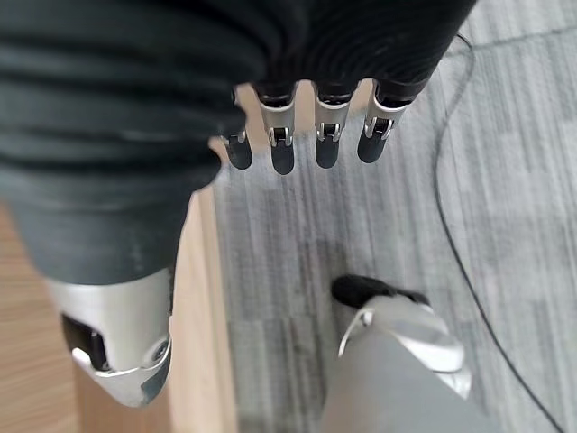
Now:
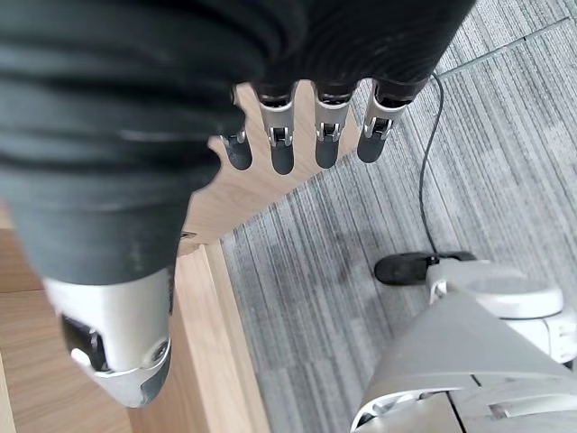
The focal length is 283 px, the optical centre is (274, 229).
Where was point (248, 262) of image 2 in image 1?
[239, 204]
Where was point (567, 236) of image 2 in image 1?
[564, 225]
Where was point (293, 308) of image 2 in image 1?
[281, 259]
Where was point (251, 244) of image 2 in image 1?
[246, 185]
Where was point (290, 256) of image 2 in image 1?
[288, 205]
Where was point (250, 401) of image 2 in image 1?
[218, 348]
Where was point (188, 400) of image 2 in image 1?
hidden
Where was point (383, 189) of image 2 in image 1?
[399, 152]
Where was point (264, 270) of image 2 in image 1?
[257, 216]
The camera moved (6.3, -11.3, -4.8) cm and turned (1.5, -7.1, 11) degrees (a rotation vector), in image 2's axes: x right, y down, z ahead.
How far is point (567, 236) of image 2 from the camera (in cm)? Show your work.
Same point in image 1: (564, 225)
Lens distortion: small
Without the rotation = (564, 225) rotated by (-1.5, 7.1, -11) degrees = (639, 165)
Shift in x = 639 - 567 = 72 px
Pixels from centre = 639 - 274 = 365 px
Depth = (focal length * move right - pixels from centre * move ahead) / shift = (283 * 6.3 - 365 * (-4.8)) / 72 = (1782.9 - (-1752)) / 72 = 3534.9 / 72 = 49.1 cm
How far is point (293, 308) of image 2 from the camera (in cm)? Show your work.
Same point in image 1: (281, 259)
Lens distortion: small
Without the rotation = (281, 259) rotated by (-1.5, 7.1, -11) degrees = (323, 262)
Shift in y = 262 - 308 = -46 px
Pixels from centre = 262 - 229 = 33 px
Depth = (focal length * move down - pixels from centre * move ahead) / shift = (283 * (-11.3) - 33 * (-4.8)) / (-46) = (-3197.9 - (-158.4)) / (-46) = -3039.5 / (-46) = 66.1 cm
